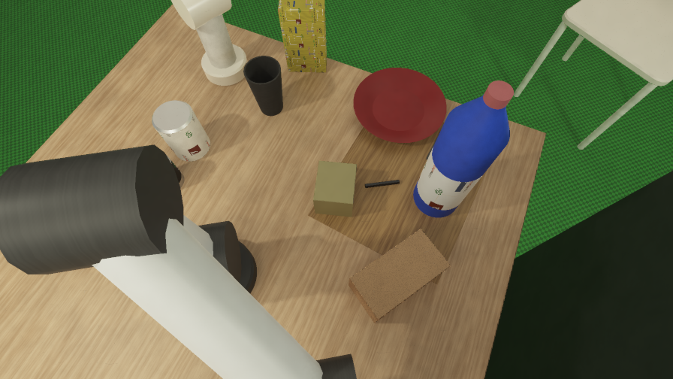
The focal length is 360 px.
From the lens, the spot at [13, 140] is about 1.69 m away.
Measured in 3D, the distance from the box seen at [397, 274] to the spot at [255, 302] is 0.28 m.
The can seen at [181, 130] appears at a camera distance of 0.65 m.
The image puts the spot at [232, 22] at a depth of 2.01 m.
Checking the spot at [255, 302] against the box seen at [397, 274], the one with less depth is the spot at [255, 302].
The range from the camera to the spot at [336, 251] is 0.67 m.
The spot at [7, 244] sits 0.26 m from the camera.
The range from the camera to the spot at [26, 168] is 0.28 m.
